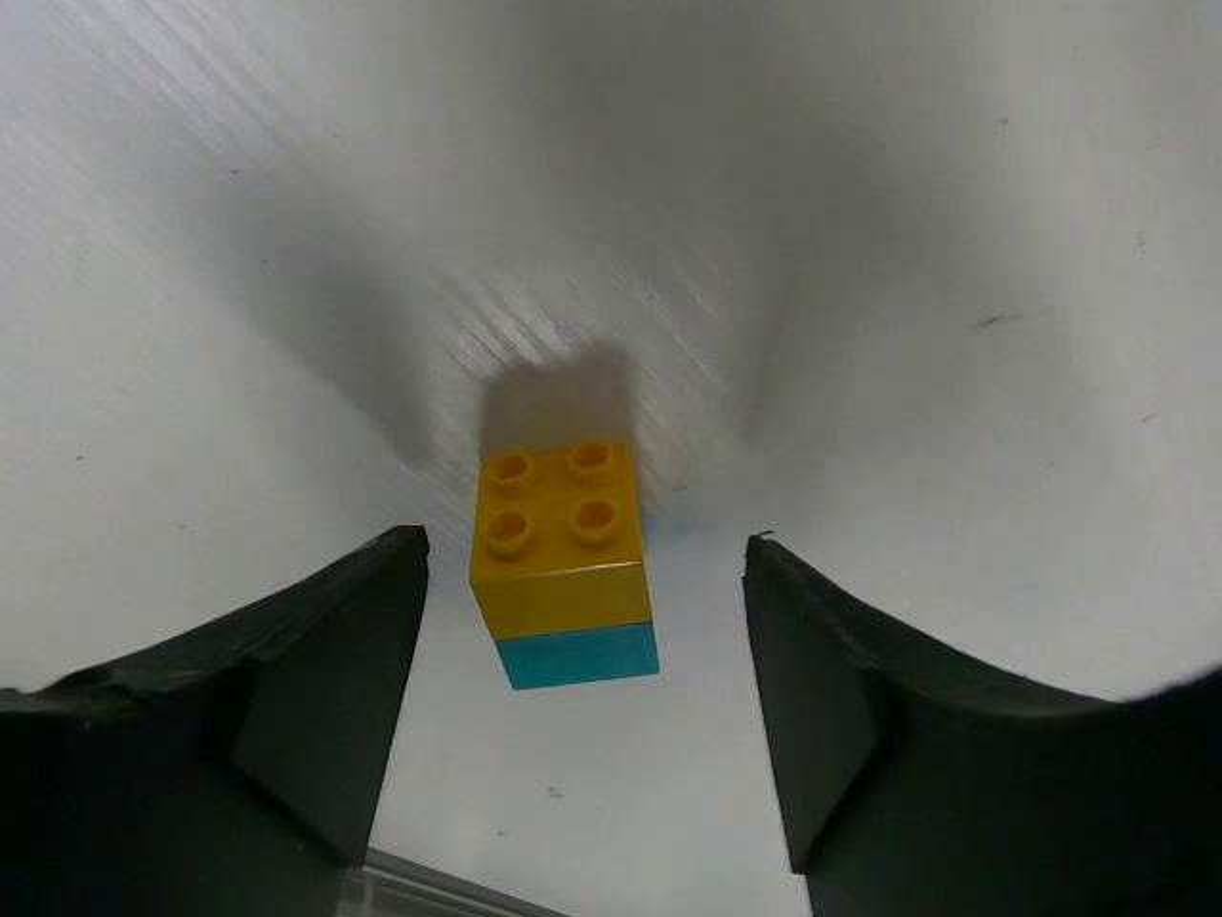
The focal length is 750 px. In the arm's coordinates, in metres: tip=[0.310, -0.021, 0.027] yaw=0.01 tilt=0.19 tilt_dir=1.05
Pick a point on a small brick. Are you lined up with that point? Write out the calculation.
Small brick: at (564, 554)
Where the gripper would land: (580, 549)
Error right in the image ≈ -0.004 m
Error up in the image ≈ 0.010 m
Image right, in the arm's axes = (cos(yaw), sin(yaw)) = (cos(0.01), sin(0.01)) = (1.000, 0.010)
Image up, in the arm's axes = (-sin(yaw), cos(yaw)) = (-0.010, 1.000)
Move = error right × image right + error up × image up = -0.004 × (1.000, 0.010) + 0.010 × (-0.010, 1.000) = (-0.004, 0.010) m
Goal = tip + move = (0.310, -0.021) + (-0.004, 0.010) = (0.306, -0.011) m
Length of the move = √((-0.004)² + 0.010²) = 0.011 m
Lined up (within 0.02 m)? 0.011 < 0.02, so yes
